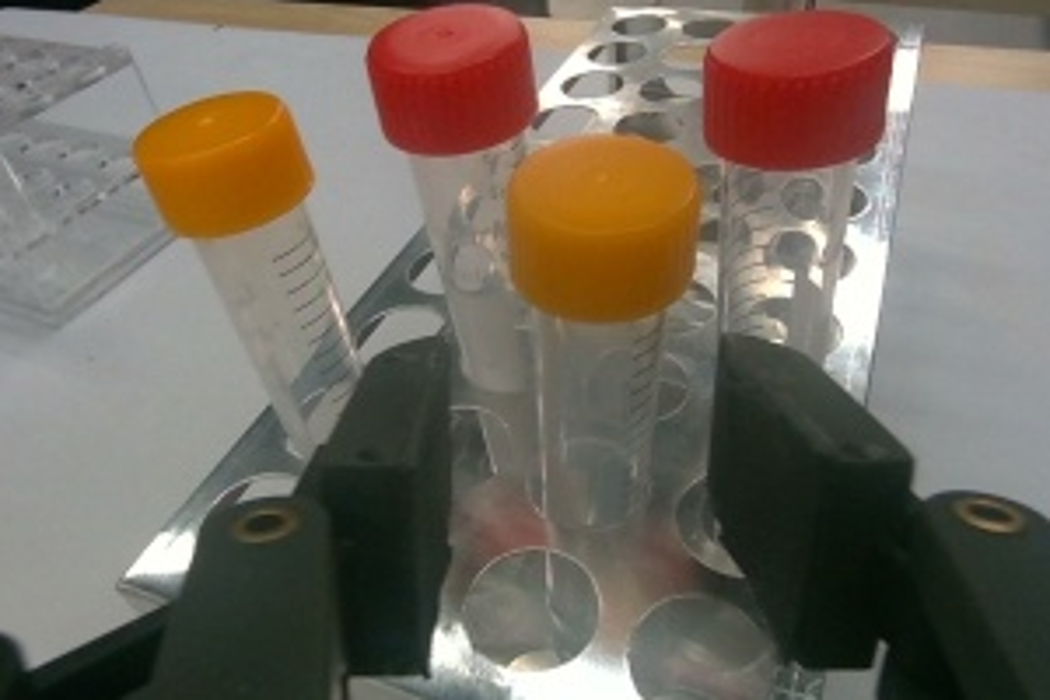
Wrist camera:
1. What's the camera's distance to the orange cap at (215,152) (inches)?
Roughly 3.6 inches
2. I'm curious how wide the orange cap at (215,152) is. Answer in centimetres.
Roughly 1.9 centimetres
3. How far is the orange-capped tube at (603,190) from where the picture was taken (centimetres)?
Roughly 7.8 centimetres
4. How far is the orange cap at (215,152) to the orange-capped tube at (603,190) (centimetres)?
Roughly 4.9 centimetres
